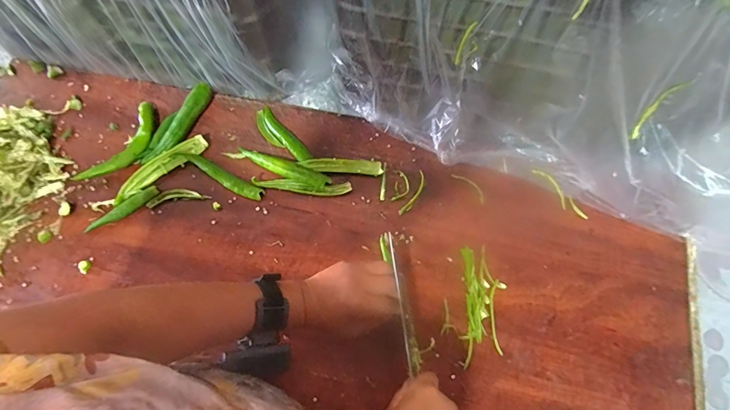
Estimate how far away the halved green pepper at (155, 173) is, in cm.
51.5
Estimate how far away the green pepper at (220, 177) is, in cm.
51.2
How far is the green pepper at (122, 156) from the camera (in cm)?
51.8
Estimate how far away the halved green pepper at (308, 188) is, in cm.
51.8
